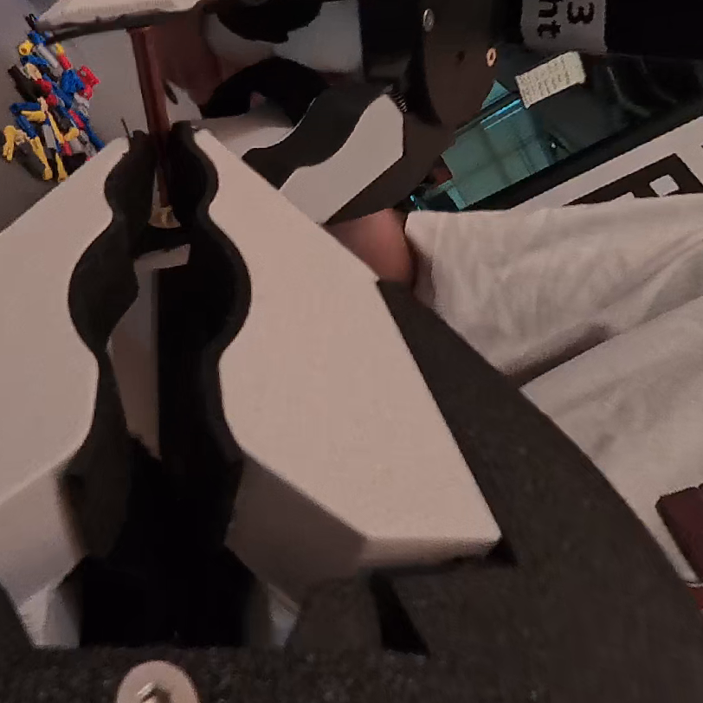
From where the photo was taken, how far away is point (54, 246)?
9.4cm

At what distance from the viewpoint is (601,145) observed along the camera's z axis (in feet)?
2.773

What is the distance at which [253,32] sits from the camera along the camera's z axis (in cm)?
19.2

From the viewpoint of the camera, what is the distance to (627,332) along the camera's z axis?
1.389 ft

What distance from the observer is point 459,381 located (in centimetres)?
9.0

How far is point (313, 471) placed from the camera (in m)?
0.076

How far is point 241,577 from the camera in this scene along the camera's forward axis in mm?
263
